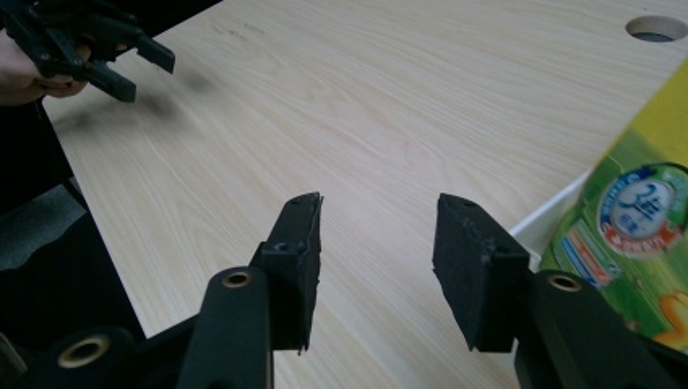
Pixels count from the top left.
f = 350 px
Which is nearer to the camera, would you say: the surface at x=244, y=67 or the surface at x=348, y=331?

The surface at x=348, y=331

Figure out whether the surface at x=47, y=227 or the surface at x=184, y=153 is nearer the camera.

The surface at x=184, y=153

Which of the surface at x=279, y=274 or the surface at x=437, y=94 is the shorter distance from the camera?

The surface at x=279, y=274

What's the range from the camera to the surface at x=153, y=149, in centimetres?

38 cm

